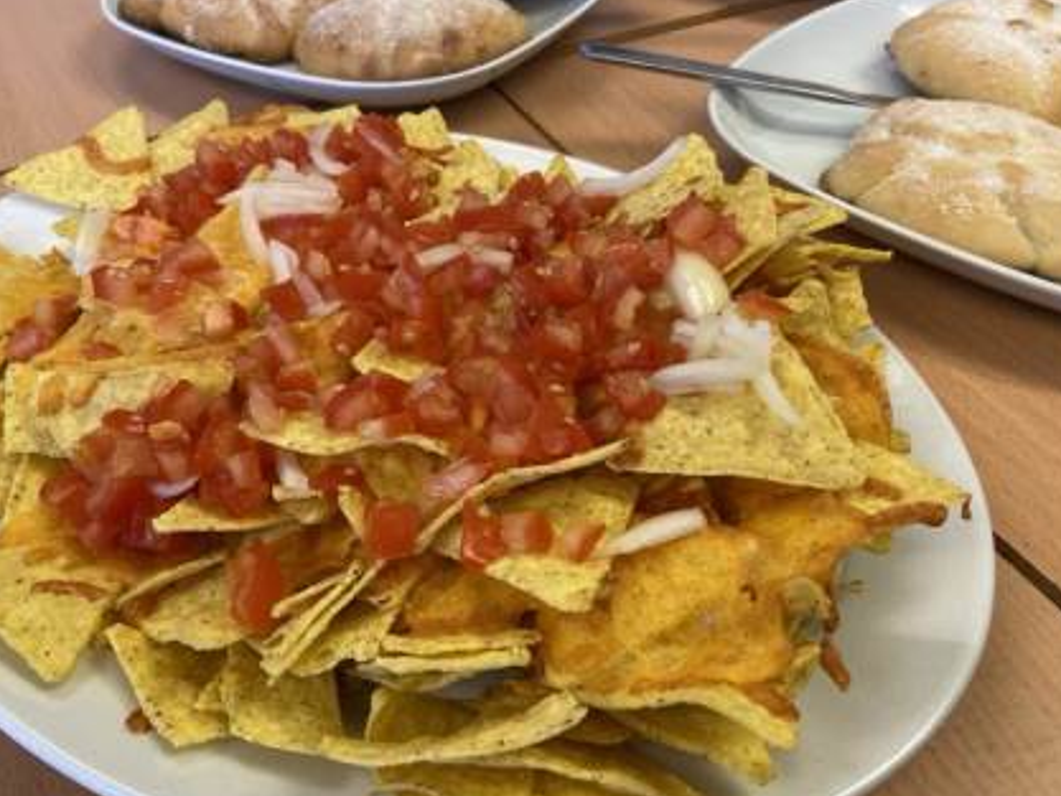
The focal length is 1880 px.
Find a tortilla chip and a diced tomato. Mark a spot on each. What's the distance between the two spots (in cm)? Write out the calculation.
Tortilla chip: pixel (456, 733), depth ≈ 43.8 cm
Diced tomato: pixel (255, 586), depth ≈ 45.6 cm
Difference across the image ≈ 5.9 cm
Depth difference = 45.6 - 43.8 = 1.8 cm
Total distance = sqrt(difference across the image^2 + depth difference^2) = sqrt(5.9^2 + 1.8^2) = 6.2 cm
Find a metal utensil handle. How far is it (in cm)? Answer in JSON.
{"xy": [728, 75], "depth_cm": 72.4}
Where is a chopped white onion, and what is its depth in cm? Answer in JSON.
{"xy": [703, 375], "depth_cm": 48.5}
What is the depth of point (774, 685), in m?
0.432
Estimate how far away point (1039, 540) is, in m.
0.547
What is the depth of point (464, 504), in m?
0.452
